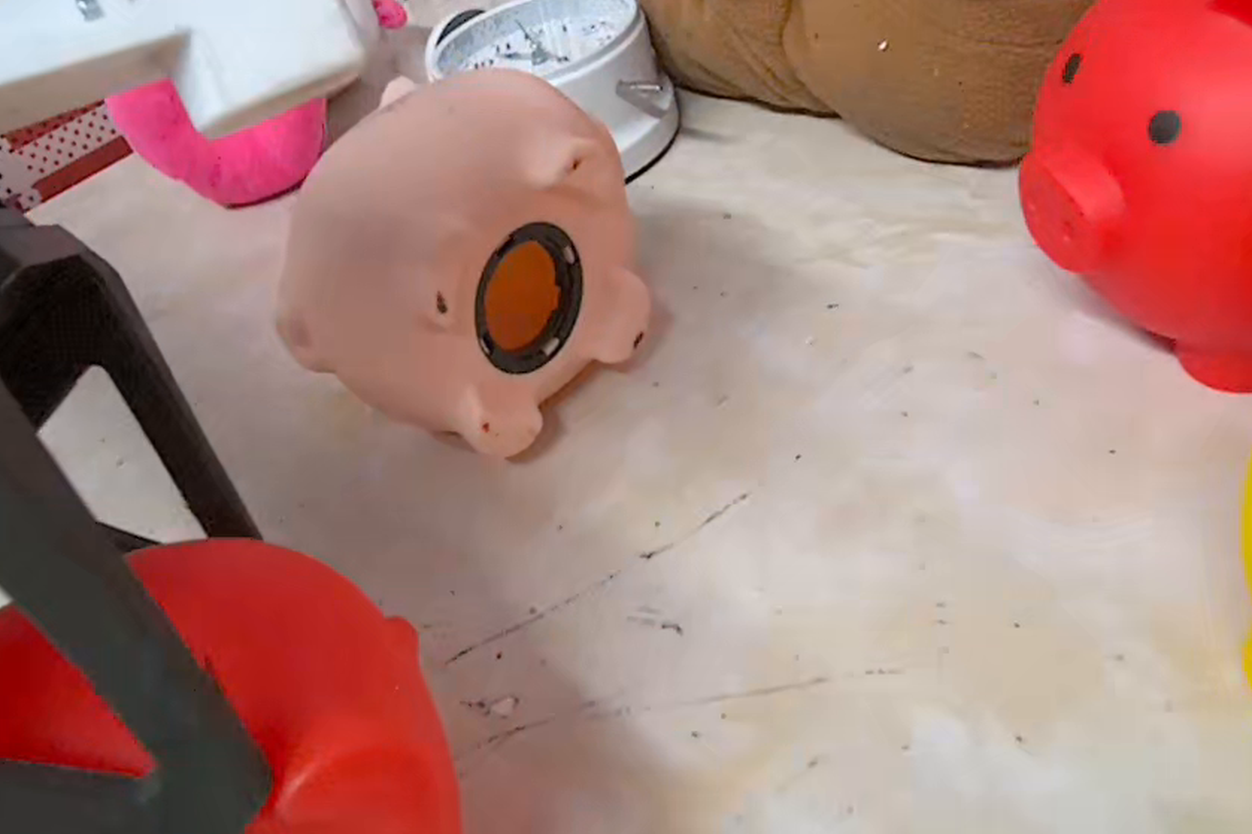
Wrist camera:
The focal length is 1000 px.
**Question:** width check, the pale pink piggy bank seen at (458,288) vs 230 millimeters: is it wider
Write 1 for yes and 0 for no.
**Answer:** 0

